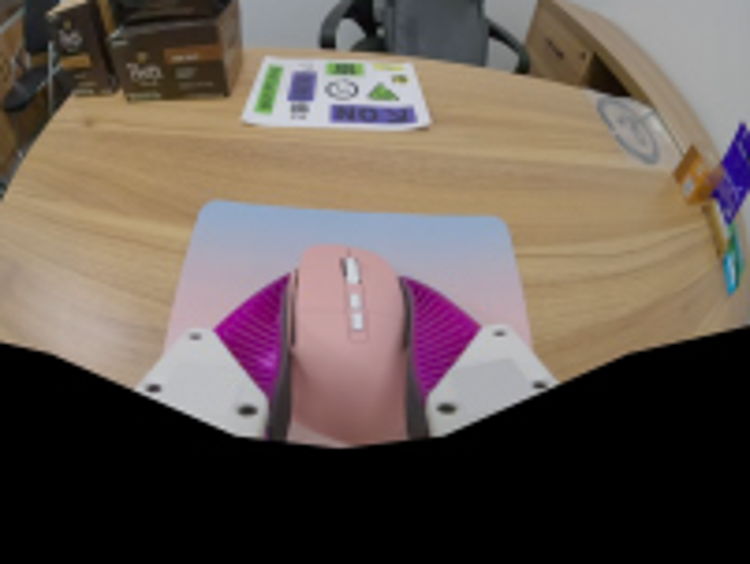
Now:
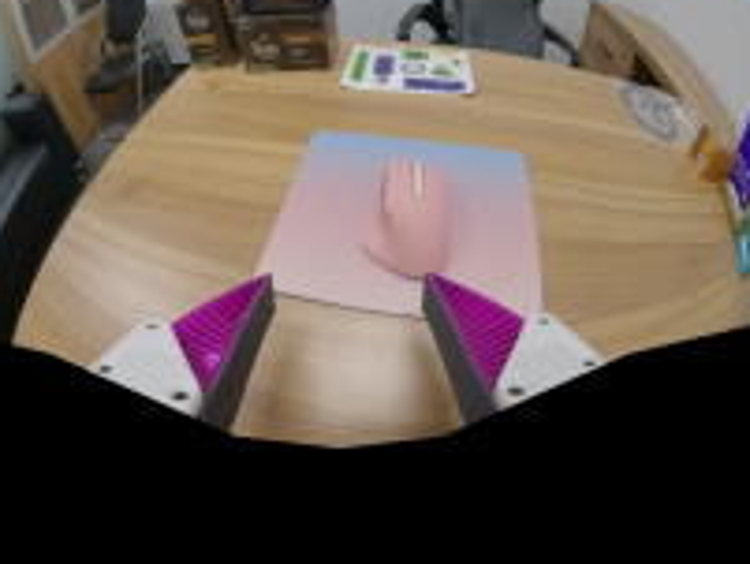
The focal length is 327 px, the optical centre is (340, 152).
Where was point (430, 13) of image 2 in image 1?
[358, 9]
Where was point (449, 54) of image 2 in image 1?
[390, 67]
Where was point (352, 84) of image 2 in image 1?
[259, 117]
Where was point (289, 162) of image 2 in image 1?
[170, 256]
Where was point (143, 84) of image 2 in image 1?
[55, 98]
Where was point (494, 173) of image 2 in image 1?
[469, 257]
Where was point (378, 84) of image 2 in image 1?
[295, 116]
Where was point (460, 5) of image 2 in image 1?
[394, 1]
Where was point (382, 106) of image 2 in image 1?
[300, 153]
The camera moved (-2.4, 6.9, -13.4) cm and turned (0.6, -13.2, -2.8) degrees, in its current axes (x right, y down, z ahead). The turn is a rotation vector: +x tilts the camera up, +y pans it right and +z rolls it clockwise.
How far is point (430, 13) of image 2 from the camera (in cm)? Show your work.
Same point in image 1: (358, 9)
Lens distortion: too large to triangulate
Depth ≈ 113.1 cm
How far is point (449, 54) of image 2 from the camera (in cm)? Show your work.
Same point in image 1: (390, 67)
Lens distortion: too large to triangulate
Depth ≈ 54.0 cm
